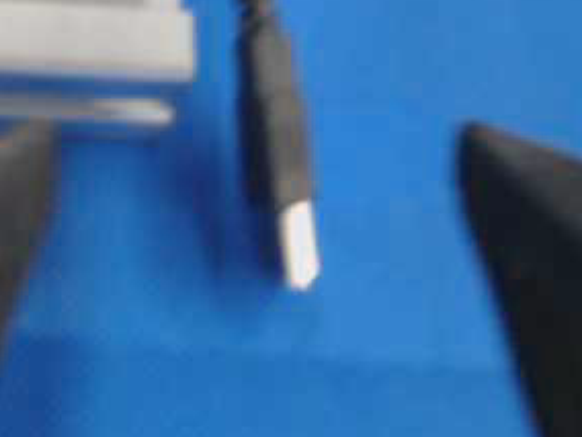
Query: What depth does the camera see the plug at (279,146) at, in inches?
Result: The z-distance from the camera to the plug at (279,146) is 7.8 inches.
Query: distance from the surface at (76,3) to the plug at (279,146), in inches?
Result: The direct distance between the surface at (76,3) and the plug at (279,146) works out to 1.5 inches.
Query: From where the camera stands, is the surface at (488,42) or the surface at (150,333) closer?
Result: Out of the surface at (488,42) and the surface at (150,333), closest to the camera is the surface at (150,333).
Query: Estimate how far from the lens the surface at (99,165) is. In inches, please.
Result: In this image, the depth of the surface at (99,165) is roughly 8.3 inches.
